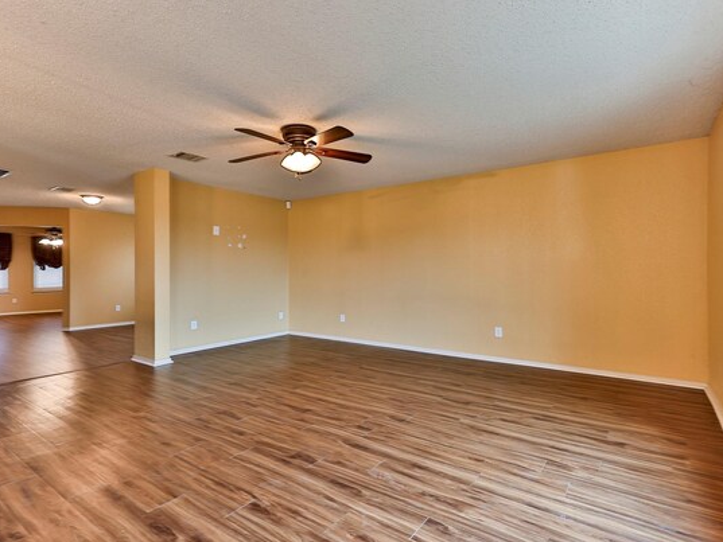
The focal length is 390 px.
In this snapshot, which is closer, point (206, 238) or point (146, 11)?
point (146, 11)

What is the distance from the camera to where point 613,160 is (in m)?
4.15

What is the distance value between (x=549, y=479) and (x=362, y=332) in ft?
13.6

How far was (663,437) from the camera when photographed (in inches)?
106

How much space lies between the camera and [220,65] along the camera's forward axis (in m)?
2.35

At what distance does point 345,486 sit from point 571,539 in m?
1.09

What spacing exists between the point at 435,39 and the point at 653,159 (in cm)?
314

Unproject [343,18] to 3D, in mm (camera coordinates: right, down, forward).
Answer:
(-88, -1257, 1928)

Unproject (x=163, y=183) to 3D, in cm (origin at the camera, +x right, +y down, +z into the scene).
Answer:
(-246, -109, 478)

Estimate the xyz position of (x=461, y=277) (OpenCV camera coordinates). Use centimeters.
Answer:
(133, 9, 518)

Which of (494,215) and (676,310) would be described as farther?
(494,215)

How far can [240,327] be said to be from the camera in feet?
20.4

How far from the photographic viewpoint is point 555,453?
2468mm

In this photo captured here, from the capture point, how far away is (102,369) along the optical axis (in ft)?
15.1

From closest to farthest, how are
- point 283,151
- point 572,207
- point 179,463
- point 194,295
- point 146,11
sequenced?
point 146,11, point 179,463, point 283,151, point 572,207, point 194,295

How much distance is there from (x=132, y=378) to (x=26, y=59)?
3.16 metres

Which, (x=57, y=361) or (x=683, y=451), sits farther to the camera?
(x=57, y=361)

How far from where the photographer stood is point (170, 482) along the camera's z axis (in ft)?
7.00

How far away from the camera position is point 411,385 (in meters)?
3.98

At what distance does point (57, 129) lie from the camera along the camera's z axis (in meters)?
3.31

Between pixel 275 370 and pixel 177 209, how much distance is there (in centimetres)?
268

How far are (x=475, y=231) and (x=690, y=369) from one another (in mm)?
2579

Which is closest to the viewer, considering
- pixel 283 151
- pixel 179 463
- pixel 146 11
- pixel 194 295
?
pixel 146 11
